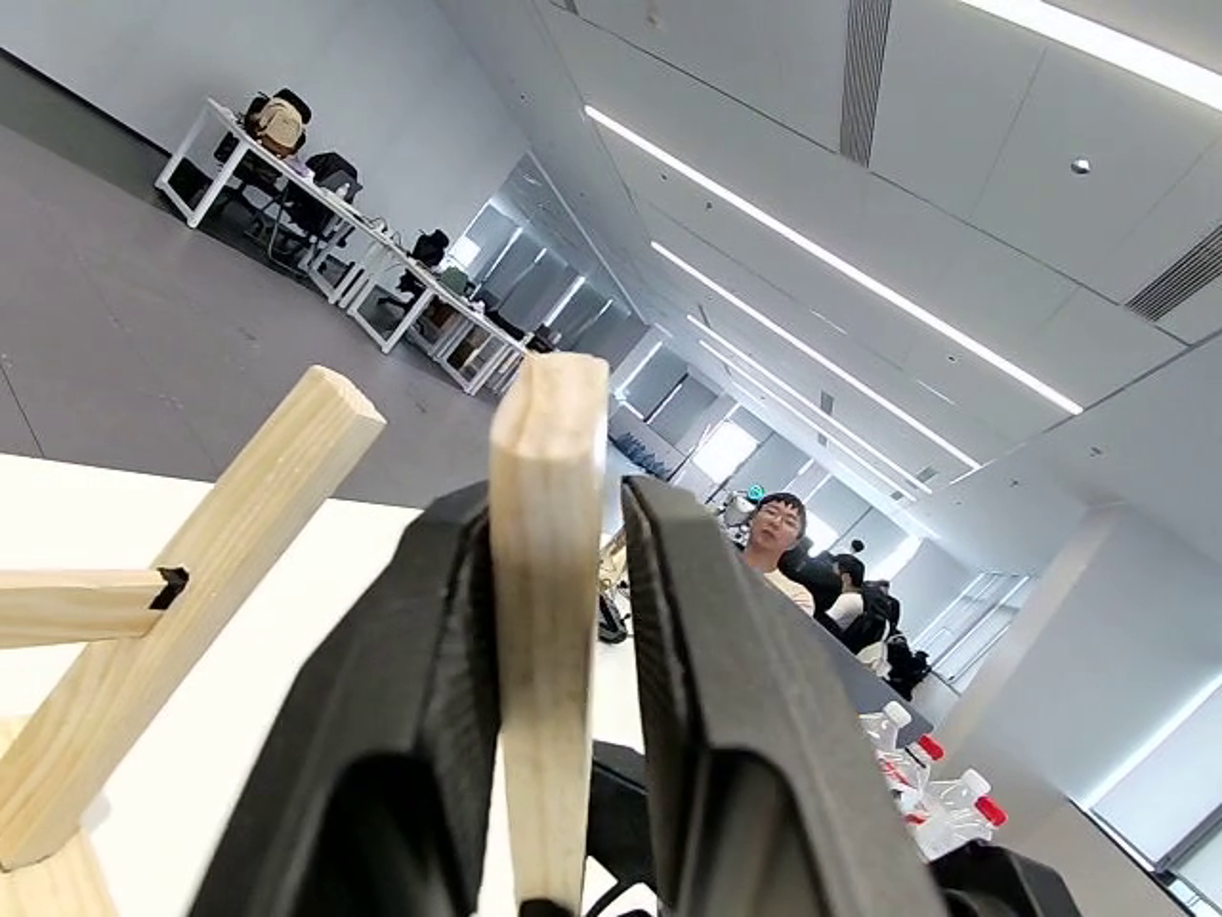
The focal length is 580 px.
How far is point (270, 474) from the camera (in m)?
0.234
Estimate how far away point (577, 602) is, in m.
0.080
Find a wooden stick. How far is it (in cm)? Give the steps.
Pixel: (548, 425)
Edge pixels: (498, 630), (593, 634)
Size in the image = sqrt((593 - 498)^2 + (634 - 630)^2) = 95 px
Real size: about 1.3 cm
Distance = focal length * real size / size in the image = 580 * 1.3 / 95 = 7.9 cm
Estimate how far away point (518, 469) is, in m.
0.071
